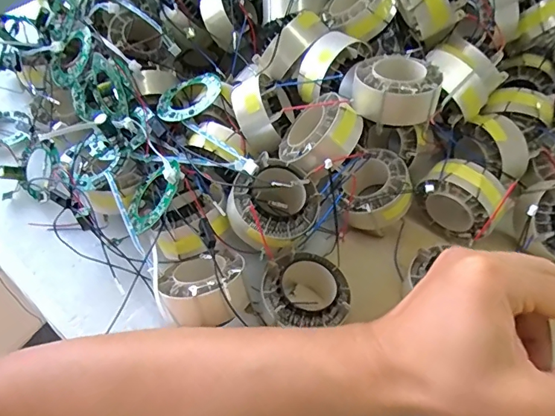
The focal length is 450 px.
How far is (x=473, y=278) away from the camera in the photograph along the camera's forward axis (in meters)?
0.236

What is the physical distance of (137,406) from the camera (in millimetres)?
251

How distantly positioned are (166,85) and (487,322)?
357 millimetres

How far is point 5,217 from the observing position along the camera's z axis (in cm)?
40.7

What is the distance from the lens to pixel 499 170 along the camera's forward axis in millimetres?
401

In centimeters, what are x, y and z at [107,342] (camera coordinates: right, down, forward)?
(-10.6, 8.4, 27.5)

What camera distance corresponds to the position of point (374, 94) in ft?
1.146

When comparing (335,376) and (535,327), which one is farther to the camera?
(535,327)

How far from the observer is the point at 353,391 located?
24.2 centimetres

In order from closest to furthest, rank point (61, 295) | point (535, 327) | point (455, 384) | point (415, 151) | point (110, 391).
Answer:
point (455, 384) → point (110, 391) → point (535, 327) → point (61, 295) → point (415, 151)

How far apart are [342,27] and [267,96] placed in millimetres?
98

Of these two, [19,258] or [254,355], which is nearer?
[254,355]

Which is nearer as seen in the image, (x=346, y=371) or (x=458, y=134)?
(x=346, y=371)

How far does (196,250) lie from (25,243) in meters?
0.167

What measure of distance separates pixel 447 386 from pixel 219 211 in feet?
0.653

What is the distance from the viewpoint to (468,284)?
0.237 m

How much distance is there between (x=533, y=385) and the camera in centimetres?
21.7

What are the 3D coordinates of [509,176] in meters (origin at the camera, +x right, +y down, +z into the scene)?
(0.197, -0.027, 0.405)

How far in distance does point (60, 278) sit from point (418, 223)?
1.024ft

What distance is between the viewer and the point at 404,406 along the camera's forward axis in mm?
235

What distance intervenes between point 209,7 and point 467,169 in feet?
0.986

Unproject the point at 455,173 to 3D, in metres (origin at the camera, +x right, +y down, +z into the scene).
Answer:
(0.139, -0.027, 0.367)

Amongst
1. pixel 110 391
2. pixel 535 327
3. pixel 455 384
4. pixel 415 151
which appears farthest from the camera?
pixel 415 151
